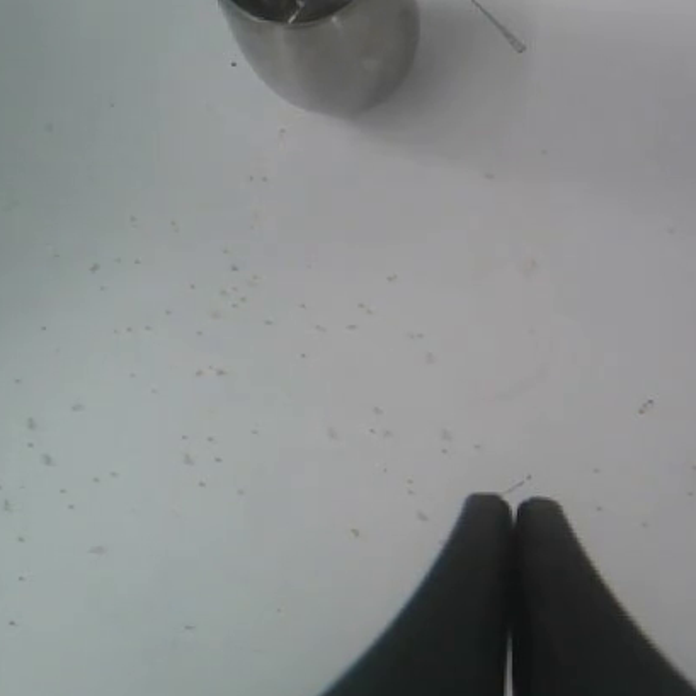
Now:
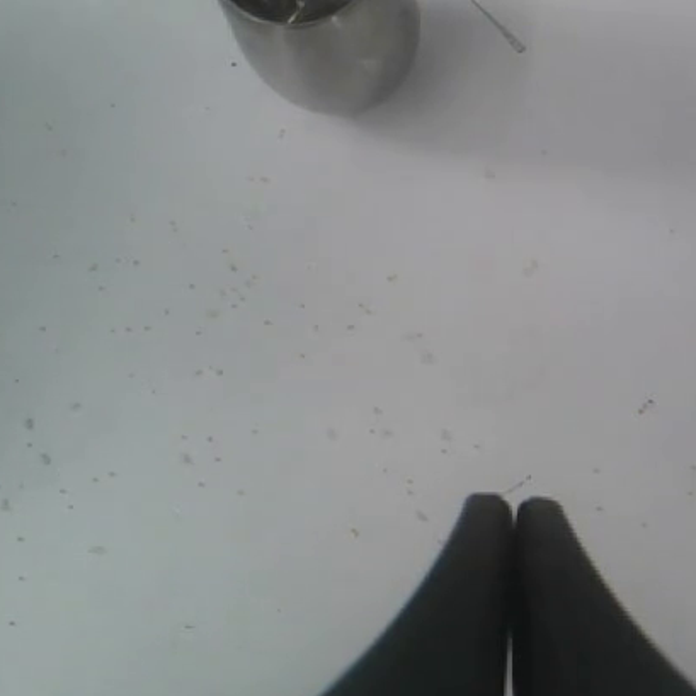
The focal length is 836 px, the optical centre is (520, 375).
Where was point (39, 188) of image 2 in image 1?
[38, 187]
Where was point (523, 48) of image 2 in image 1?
[523, 48]
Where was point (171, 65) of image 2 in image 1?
[170, 64]
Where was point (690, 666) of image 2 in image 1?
[690, 666]
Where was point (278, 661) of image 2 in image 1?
[278, 661]
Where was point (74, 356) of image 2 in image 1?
[73, 356]
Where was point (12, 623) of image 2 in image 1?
[12, 624]
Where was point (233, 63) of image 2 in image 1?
[233, 63]
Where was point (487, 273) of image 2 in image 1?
[487, 273]
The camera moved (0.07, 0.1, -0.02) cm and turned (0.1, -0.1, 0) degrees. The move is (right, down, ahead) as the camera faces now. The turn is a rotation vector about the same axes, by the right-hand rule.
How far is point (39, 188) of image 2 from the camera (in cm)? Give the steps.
In image 1: (38, 187)
Lens distortion: small
With the camera's turn undone = (38, 187) rotated by (-0.1, 0.1, 0) degrees = (40, 189)
Disparity in x = 40 - 39 = 1 px, too small to triangulate
Depth by eye: about 40.4 cm
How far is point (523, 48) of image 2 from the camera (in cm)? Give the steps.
In image 1: (523, 48)
Lens distortion: small
With the camera's turn undone = (523, 48) rotated by (-0.1, 0.1, 0) degrees = (524, 50)
Disparity in y = 50 - 48 = 2 px, too small to triangulate
Depth by eye: about 40.9 cm
